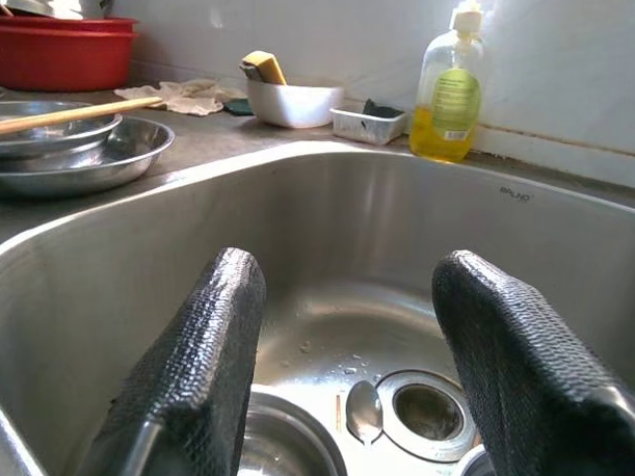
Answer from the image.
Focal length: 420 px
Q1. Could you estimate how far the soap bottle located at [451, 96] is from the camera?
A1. 44.2 cm

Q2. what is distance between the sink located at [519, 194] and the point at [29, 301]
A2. 43.9 cm

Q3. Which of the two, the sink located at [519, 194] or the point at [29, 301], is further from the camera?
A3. the sink located at [519, 194]

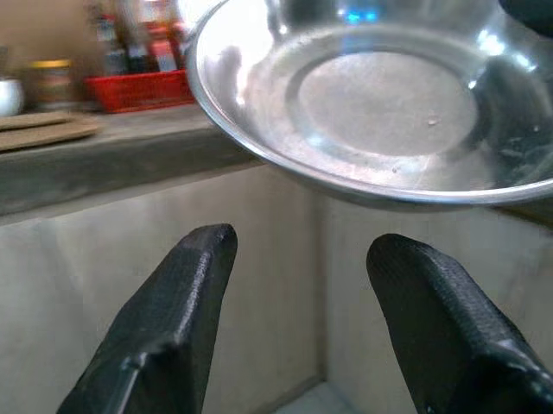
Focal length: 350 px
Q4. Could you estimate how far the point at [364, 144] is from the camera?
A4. 16.2 cm

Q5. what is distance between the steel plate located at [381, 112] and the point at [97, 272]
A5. 57.2 cm

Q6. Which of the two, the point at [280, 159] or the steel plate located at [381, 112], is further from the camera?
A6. the steel plate located at [381, 112]

